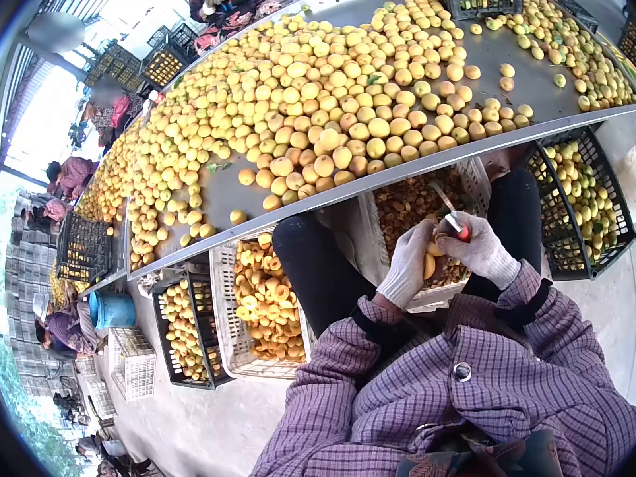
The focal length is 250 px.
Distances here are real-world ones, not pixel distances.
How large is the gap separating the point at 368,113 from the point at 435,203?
0.39m

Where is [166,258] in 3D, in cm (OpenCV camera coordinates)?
(-46.2, 6.5, 64.0)

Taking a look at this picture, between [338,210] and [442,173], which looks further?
[338,210]

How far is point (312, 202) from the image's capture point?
1.608 feet

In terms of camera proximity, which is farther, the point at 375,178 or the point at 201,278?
the point at 201,278

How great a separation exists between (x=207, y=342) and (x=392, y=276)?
771 mm

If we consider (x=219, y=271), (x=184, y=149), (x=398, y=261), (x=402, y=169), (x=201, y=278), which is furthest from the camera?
(x=201, y=278)

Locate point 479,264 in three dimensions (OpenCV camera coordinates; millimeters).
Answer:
(222, 38, 283)

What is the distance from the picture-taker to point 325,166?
0.49 meters

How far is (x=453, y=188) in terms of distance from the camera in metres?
0.71

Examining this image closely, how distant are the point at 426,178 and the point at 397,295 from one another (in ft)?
1.84

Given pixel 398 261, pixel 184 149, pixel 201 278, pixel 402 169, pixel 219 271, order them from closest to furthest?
pixel 398 261, pixel 402 169, pixel 184 149, pixel 219 271, pixel 201 278

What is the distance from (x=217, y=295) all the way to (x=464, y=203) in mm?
879

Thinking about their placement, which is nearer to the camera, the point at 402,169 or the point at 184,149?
the point at 402,169

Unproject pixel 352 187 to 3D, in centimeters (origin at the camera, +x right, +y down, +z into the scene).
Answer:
(6.7, -10.0, 46.5)

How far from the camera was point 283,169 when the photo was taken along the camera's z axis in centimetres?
53.7

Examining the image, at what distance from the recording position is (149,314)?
1.35m

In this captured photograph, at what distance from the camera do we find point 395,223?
0.78m

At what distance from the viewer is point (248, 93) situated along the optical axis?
58.2cm

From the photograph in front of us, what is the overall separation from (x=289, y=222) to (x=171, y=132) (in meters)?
0.62

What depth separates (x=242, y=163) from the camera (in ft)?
2.20

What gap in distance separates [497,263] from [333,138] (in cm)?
39.0

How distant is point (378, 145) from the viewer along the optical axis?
0.47 meters
